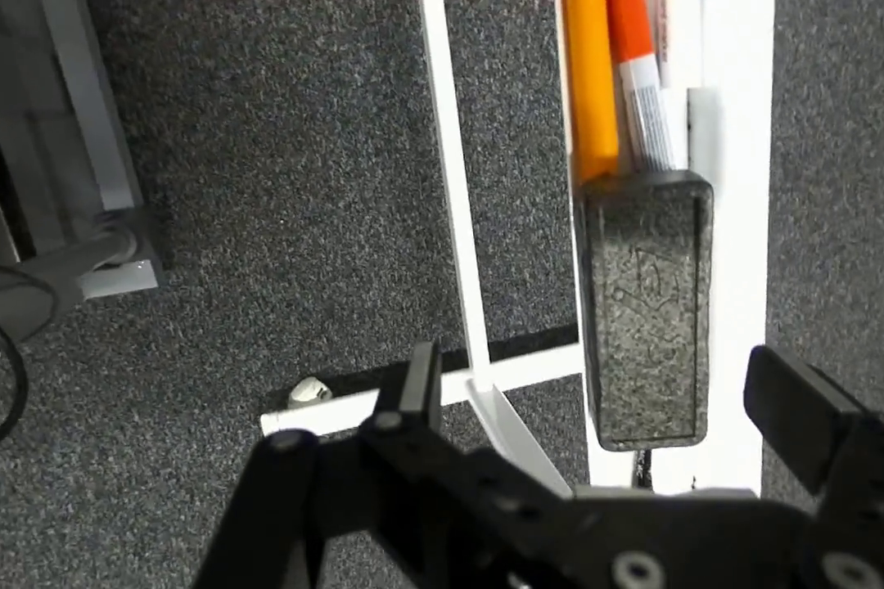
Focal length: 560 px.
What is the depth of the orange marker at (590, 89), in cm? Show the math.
Real size: about 1.9 cm
Edge pixels: (569, 91), (615, 88)
Size in pixels = sqrt((615 - 569)^2 + (91 - 88)^2) = 46 px
Distance = focal length * real size / size in pixels = 560 * 1.9 / 46 = 23.1 cm
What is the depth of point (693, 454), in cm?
30.5
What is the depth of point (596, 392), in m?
0.256
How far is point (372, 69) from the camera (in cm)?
94.3
